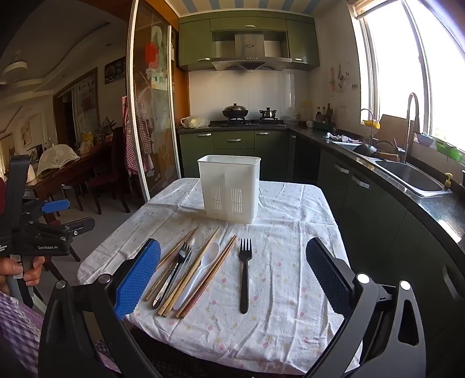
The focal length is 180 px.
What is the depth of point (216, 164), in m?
0.398
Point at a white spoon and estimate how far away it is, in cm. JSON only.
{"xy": [212, 252], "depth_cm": 35.4}
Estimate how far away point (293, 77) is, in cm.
205.1
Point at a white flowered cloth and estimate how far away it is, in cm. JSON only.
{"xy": [289, 323], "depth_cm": 20.5}
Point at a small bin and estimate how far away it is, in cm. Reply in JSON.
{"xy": [228, 179], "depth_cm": 40.6}
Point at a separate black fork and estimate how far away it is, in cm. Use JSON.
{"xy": [246, 243], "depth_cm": 38.3}
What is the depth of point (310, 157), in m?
1.289
